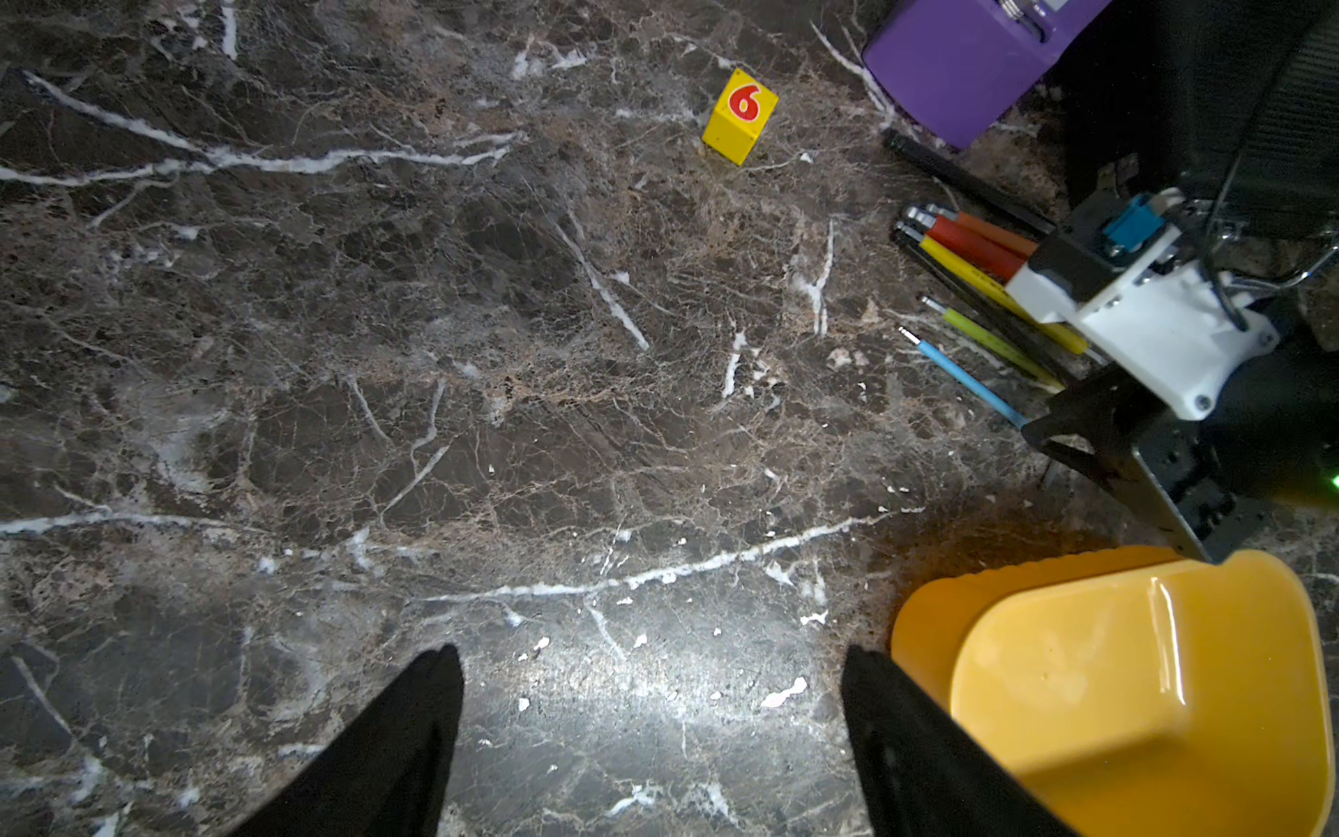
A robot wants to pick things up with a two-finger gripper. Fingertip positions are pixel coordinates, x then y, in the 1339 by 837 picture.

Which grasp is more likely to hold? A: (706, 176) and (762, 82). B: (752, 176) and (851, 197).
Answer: A

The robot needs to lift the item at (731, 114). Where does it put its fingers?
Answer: [[699, 103], [768, 152]]

